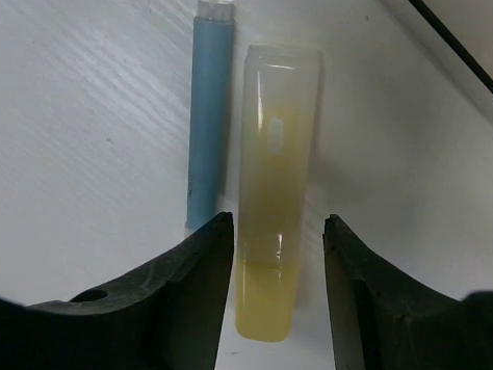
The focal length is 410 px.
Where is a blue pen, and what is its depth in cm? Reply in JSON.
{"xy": [213, 22], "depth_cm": 12.4}
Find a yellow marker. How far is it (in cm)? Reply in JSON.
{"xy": [280, 74], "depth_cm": 13.2}
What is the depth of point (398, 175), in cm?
15.1
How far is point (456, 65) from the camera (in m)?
0.133
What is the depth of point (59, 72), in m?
0.138
